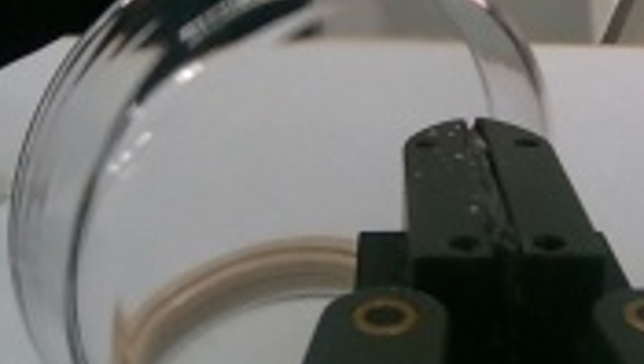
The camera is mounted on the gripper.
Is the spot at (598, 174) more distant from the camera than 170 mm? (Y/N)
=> Y.
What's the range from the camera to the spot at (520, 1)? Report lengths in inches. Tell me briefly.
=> Seen from the camera, the spot at (520, 1) lies at a depth of 69.4 in.
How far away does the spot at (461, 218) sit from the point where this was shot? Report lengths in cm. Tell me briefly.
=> Measured from the camera, the spot at (461, 218) is 8.9 cm away.
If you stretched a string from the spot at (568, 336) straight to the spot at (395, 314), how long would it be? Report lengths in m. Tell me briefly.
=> The real-world distance between the spot at (568, 336) and the spot at (395, 314) is approximately 0.020 m.
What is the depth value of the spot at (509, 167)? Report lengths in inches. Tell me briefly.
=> The z-distance from the camera to the spot at (509, 167) is 4.1 in.
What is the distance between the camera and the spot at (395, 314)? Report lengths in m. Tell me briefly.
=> The camera sees the spot at (395, 314) at a depth of 0.075 m.
